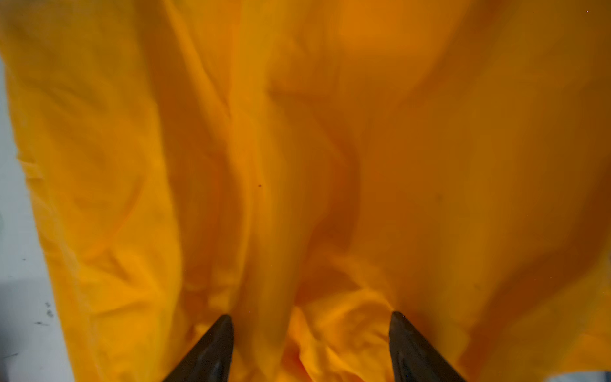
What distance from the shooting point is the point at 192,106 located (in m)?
0.090

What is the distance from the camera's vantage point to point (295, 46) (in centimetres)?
8.2

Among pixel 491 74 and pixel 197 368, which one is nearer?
pixel 197 368

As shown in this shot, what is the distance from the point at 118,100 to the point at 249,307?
95 millimetres

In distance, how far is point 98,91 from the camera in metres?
0.086

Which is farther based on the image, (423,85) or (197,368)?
(423,85)

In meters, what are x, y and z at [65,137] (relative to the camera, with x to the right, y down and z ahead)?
(-0.090, -0.019, 0.084)

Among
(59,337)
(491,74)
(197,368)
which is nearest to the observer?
(197,368)

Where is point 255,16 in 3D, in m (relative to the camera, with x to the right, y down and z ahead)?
(-0.018, -0.059, 0.082)

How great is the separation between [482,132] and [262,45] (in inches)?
3.66

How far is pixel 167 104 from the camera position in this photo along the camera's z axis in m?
0.088

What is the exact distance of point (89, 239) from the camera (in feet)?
0.302

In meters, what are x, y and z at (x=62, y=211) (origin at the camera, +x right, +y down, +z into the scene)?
(-0.095, 0.008, 0.087)

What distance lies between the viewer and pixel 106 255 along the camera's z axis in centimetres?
9.3

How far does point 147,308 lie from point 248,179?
0.235 ft

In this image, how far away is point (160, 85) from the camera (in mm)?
87

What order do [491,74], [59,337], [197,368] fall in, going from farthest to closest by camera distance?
1. [59,337]
2. [491,74]
3. [197,368]

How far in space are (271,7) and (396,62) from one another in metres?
0.052

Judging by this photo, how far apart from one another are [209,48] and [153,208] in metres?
0.064

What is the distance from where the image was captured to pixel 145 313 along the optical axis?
99mm

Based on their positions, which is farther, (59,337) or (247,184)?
(59,337)

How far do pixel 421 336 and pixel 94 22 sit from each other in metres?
0.157

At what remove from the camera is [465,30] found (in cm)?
8.8
